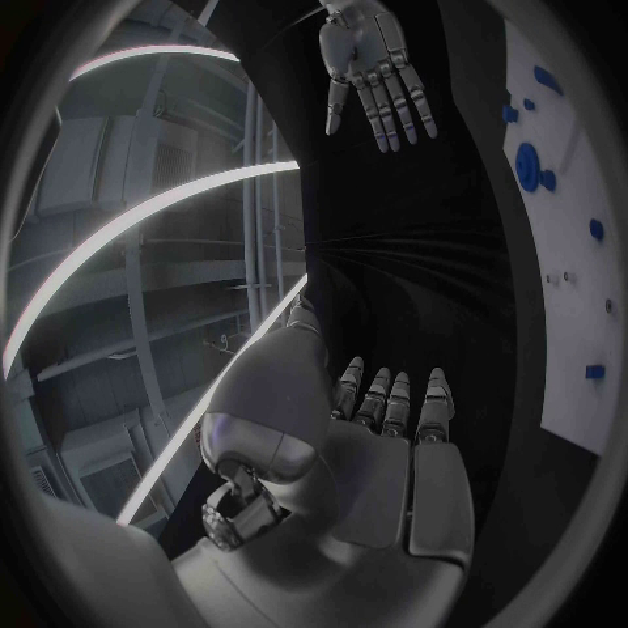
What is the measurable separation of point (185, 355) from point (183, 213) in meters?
1.406

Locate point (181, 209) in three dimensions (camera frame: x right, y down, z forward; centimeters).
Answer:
(-163.9, -102.6, 165.3)

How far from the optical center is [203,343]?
81.95 inches

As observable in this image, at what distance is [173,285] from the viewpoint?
1.526 meters

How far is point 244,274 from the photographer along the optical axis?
7.411 ft

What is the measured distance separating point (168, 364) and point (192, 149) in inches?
93.95

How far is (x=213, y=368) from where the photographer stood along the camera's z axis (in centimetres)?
220.5

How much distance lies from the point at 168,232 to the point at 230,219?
886 millimetres

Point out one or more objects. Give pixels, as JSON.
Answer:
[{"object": "ceiling", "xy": [145, 172]}]

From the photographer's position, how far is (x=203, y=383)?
6.870 ft

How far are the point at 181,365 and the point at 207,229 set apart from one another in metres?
1.432

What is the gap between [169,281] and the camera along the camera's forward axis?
1.494 metres

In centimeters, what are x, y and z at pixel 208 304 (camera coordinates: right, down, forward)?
(-137.3, -12.2, 203.2)

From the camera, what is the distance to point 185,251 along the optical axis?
1.742 metres

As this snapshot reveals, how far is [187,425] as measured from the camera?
3.525ft
